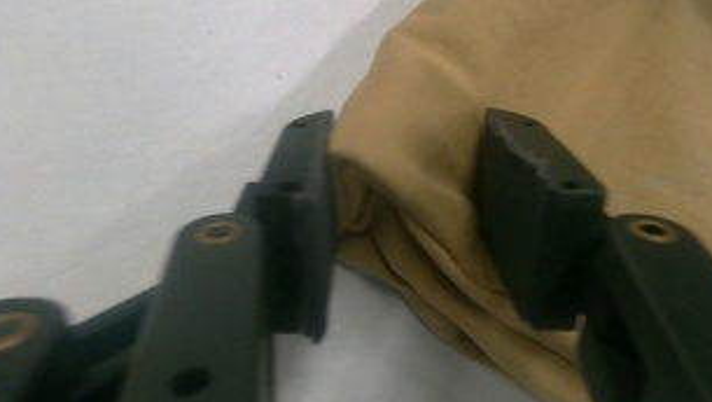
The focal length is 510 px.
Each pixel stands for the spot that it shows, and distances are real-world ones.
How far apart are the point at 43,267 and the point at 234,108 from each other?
4.9 centimetres

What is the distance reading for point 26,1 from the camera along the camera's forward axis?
110 mm

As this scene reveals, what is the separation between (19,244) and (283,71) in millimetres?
64

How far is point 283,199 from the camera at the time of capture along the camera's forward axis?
2.95 inches

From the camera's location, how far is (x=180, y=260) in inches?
2.67

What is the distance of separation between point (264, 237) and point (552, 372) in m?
0.06

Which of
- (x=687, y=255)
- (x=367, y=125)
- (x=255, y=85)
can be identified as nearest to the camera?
(x=687, y=255)

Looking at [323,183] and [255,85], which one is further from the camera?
[255,85]

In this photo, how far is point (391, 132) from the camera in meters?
0.09

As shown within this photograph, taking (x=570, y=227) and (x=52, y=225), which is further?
(x=52, y=225)

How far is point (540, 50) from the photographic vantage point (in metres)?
0.12

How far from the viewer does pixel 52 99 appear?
105 millimetres

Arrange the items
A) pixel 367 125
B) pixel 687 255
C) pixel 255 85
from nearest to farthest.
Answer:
pixel 687 255, pixel 367 125, pixel 255 85

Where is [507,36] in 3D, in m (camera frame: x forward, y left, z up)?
(0.112, -0.034, 0.037)

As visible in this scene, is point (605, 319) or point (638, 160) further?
point (638, 160)

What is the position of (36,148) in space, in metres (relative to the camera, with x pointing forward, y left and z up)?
(0.101, 0.062, 0.010)

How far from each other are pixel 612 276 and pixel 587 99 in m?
0.07

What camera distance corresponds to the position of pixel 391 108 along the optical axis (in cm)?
9.3

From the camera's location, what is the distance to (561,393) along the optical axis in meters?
0.09

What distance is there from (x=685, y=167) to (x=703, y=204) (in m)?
0.01

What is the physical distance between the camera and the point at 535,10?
11.8 centimetres

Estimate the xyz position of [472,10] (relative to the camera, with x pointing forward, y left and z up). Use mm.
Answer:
(107, -25, 40)

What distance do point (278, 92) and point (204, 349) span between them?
0.07 meters
